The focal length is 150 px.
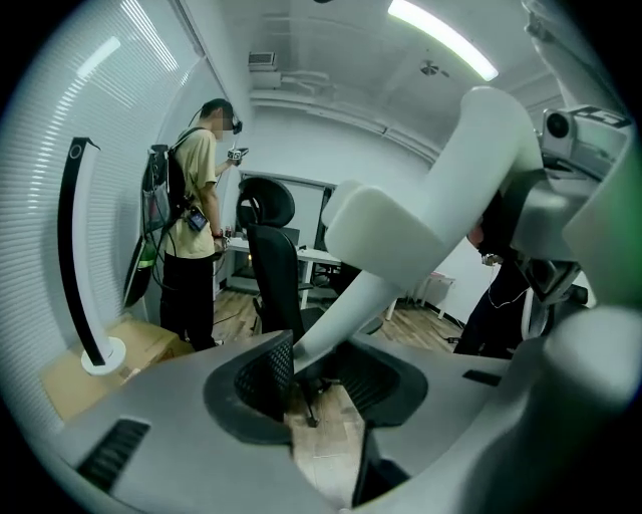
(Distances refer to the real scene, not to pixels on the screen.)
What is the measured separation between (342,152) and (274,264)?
7.795 feet

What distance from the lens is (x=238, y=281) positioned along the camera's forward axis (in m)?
2.254

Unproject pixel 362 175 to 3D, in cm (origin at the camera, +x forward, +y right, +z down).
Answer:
(215.1, 70.8, -128.3)

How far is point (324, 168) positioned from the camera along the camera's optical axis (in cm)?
207.7

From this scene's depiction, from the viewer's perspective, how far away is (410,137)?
1.764 metres

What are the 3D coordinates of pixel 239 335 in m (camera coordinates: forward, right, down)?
(1.203, -0.712, 0.720)

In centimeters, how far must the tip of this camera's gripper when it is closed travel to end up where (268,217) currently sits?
43.9

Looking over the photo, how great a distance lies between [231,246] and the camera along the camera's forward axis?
153.5cm

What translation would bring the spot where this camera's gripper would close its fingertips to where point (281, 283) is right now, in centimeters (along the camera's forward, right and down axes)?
(29.5, -10.7, 2.0)

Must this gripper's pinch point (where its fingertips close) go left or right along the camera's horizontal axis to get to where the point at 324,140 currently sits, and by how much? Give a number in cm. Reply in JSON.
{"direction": "right", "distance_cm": 10.2}

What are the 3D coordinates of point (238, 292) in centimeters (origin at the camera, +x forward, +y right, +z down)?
(199.6, -113.0, 51.0)

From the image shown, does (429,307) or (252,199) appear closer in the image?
(252,199)

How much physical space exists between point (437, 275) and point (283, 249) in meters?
2.524

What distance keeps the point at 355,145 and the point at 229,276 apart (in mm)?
2909

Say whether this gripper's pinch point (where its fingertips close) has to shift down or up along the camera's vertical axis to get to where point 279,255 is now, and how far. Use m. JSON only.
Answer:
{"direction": "up", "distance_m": 0.057}

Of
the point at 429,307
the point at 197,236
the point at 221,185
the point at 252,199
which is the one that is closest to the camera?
the point at 252,199

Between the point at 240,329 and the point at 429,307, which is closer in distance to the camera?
the point at 240,329

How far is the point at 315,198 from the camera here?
227.8 cm

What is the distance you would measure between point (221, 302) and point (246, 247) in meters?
0.791

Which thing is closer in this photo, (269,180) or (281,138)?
(269,180)

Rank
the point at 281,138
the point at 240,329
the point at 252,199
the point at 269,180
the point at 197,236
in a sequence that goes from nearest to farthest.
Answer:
the point at 269,180, the point at 252,199, the point at 197,236, the point at 240,329, the point at 281,138

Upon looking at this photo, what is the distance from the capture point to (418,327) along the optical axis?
1765 millimetres

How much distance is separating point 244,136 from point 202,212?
75.29 inches

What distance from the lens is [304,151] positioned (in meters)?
1.988

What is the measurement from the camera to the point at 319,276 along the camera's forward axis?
314.2cm

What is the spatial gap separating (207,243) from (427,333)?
250.7 centimetres

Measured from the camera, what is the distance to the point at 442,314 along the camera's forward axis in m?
2.080
